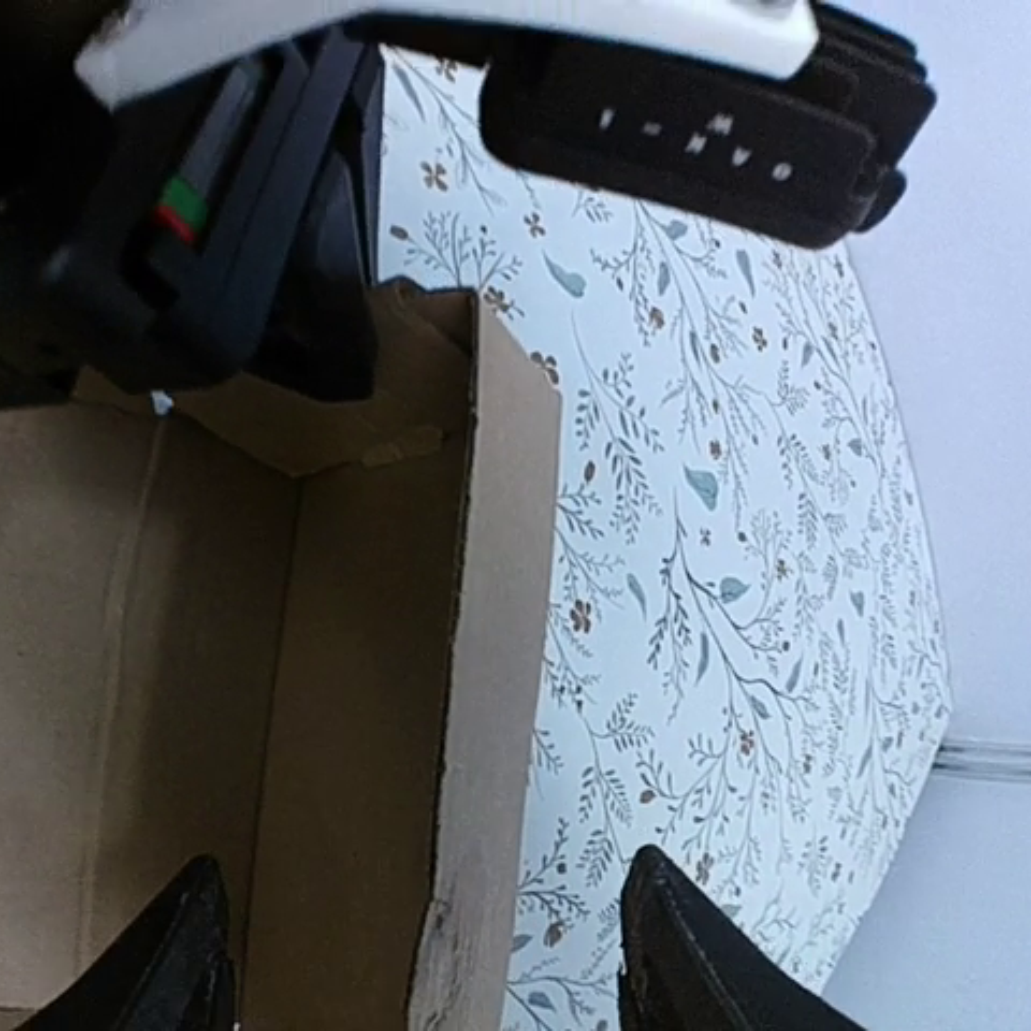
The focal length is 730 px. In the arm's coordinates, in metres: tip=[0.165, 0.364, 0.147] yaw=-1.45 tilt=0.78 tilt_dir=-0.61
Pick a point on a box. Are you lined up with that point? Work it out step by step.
Box: pixel (52, 656)
Going straight down, the gripper lands at: (192, 748)
Gap right in the image ≈ -0.038 m
Gap up in the image ≈ 0.027 m
Image right, in the arm's axes = (cos(yaw), sin(yaw)) = (cos(-1.45), sin(-1.45)) = (0.121, -0.993)
Image up, in the arm's axes = (-sin(yaw), cos(yaw)) = (0.993, 0.121)
Move = gap right × image right + gap up × image up = -0.038 × (0.121, -0.993) + 0.027 × (0.993, 0.121) = (0.022, 0.041) m
Target = tip + move = (0.165, 0.364) + (0.022, 0.041) = (0.187, 0.405) m
Length of the move = √(0.022² + 0.041²) = 0.047 m
Lined up (within 0.02 m)? 0.047 ≥ 0.02, so no
